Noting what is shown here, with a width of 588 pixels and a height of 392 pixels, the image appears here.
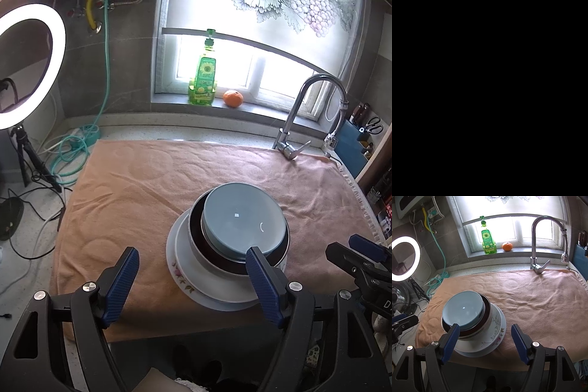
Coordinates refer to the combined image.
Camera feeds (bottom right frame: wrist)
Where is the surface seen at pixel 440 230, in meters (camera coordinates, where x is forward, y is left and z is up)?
(0.494, 0.345, 0.472)

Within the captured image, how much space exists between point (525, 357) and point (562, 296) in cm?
38.0

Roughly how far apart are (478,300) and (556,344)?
10.86 inches

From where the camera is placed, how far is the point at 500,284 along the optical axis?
1.427 ft

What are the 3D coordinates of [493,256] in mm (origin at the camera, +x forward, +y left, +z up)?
(630, -23, 268)

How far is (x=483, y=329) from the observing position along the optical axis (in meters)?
0.195

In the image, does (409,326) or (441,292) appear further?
(441,292)

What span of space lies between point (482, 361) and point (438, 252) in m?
0.792

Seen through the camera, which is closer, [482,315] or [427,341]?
[482,315]

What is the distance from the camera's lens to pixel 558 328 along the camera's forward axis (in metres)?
0.236

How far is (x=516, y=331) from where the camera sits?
9.5 centimetres

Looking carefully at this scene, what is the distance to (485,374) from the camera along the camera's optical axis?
2.410 ft

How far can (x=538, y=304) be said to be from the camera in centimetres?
31.8

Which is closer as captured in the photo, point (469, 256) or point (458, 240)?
point (458, 240)

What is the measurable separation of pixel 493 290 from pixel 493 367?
1.001 feet

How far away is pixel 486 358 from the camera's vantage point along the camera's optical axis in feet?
0.756

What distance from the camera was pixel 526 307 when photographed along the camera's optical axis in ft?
1.061
